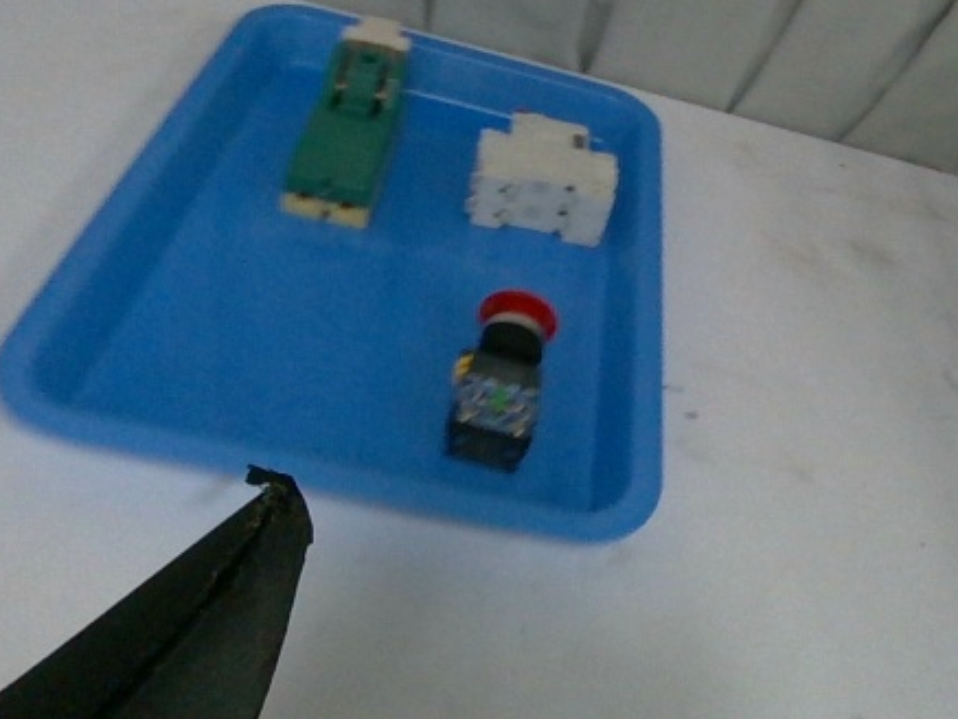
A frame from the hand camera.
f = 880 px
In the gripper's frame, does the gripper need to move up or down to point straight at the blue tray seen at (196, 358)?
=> Down
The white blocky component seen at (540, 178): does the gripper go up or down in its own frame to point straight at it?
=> Down
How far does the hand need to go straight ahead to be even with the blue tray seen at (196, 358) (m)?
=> ~0.244 metres
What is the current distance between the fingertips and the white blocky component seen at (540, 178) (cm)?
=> ~37.9 centimetres
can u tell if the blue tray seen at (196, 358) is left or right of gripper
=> Left
